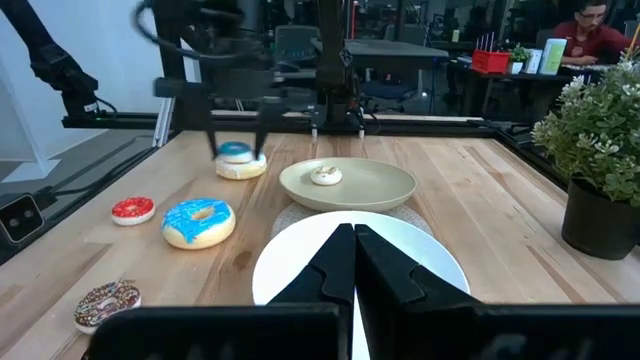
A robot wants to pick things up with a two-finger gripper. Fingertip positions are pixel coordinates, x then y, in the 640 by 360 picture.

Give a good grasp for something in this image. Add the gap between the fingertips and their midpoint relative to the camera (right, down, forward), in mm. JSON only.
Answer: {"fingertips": [[104, 222], [163, 208]], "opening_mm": 69, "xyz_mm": [-249, 44, 423]}

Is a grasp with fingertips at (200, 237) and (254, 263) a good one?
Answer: No

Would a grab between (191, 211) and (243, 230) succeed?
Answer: Yes

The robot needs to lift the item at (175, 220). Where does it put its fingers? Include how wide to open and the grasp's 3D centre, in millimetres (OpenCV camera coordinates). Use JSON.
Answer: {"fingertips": [[160, 238], [238, 222]], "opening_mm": 90, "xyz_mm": [-150, 58, 392]}

